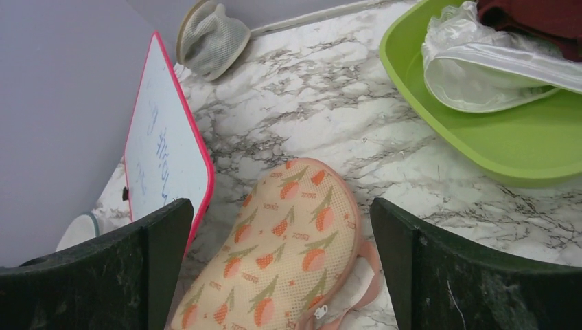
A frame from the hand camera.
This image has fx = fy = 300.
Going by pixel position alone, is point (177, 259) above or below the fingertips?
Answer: below
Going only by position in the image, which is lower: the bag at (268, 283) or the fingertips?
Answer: the bag at (268, 283)
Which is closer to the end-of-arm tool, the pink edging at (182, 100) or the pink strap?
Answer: the pink strap
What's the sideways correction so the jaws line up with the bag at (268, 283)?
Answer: left: 0.021 m
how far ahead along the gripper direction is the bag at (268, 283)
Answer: roughly 0.031 m
